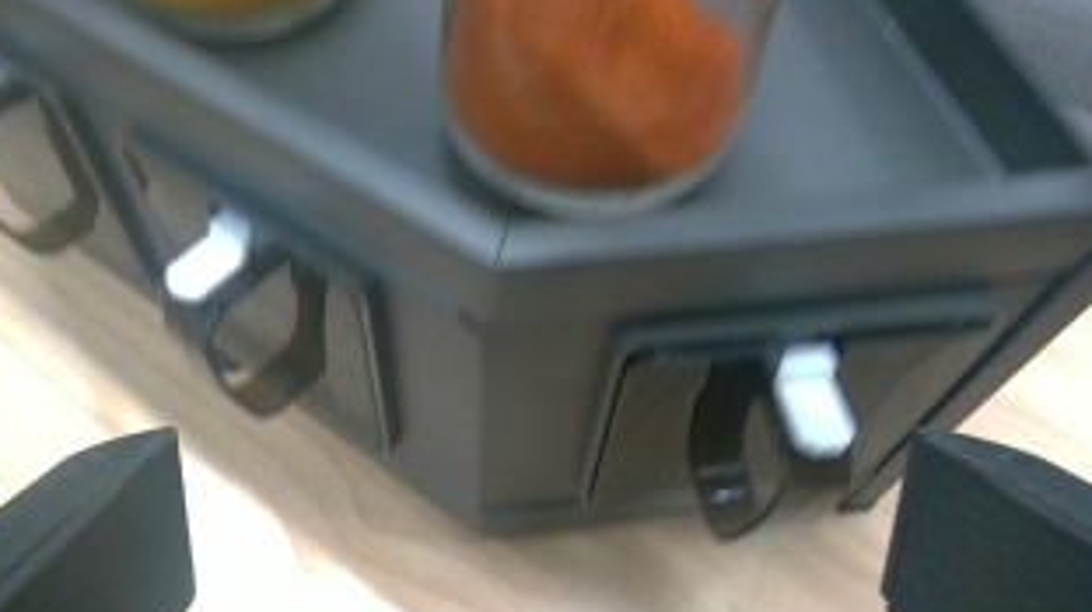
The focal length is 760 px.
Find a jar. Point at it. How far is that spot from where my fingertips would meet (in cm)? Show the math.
Where the fingertips would meet: pixel (531, 450), depth ≈ 11.2 cm
Jar: pixel (600, 75), depth ≈ 12.9 cm
Forward = object depth - fingertip depth = 12.9 - 11.2 = 1.7 cm
Right of the fingertips ≈ 1.3 cm
Down from the fingertips ≈ -6.3 cm
Total distance = √(forward² + right² + down²) = √(1.7² + 1.3² + (-6.3)²) = 6.7 cm
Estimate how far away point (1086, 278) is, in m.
0.149
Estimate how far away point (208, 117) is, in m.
0.154
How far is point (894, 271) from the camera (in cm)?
14.1
